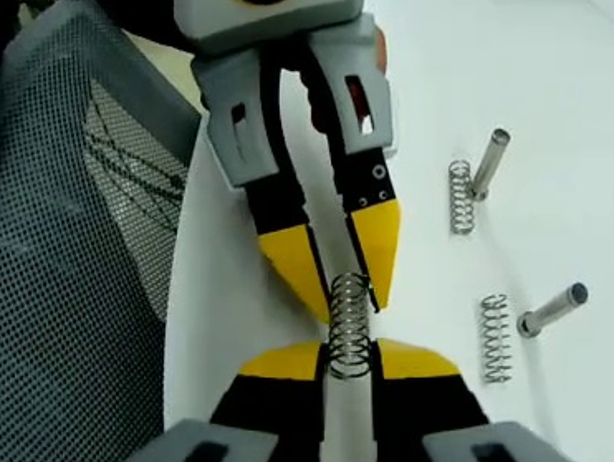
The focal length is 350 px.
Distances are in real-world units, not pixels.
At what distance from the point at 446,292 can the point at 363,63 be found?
0.138m

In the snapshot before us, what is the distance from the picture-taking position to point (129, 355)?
0.666ft

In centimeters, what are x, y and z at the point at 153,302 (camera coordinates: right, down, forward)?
(-11.2, 5.4, 23.4)

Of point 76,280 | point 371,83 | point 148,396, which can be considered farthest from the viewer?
point 148,396

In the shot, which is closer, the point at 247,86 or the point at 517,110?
the point at 247,86

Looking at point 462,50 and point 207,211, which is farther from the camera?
point 462,50

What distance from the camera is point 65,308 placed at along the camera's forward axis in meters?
0.170

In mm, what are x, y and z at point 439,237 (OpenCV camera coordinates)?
(84, 6, 213)

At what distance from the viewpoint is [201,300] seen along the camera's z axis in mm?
211

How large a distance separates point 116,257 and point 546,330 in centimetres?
27.9

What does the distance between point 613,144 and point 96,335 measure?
0.443 m

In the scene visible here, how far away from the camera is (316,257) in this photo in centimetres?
14.9

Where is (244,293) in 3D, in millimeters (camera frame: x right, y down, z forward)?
(-39, 39, 211)

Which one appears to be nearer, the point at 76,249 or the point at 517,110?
the point at 76,249

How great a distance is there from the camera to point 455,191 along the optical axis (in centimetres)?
22.0

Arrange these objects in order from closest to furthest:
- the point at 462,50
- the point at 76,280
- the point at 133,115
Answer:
the point at 76,280 < the point at 133,115 < the point at 462,50

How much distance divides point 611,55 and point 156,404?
63.6 centimetres

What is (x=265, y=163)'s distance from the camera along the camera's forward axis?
140mm

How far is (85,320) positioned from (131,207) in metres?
0.091

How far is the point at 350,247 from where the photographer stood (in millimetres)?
218

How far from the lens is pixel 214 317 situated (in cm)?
20.5

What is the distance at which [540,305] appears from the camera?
18.0 centimetres

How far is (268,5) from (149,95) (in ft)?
0.611
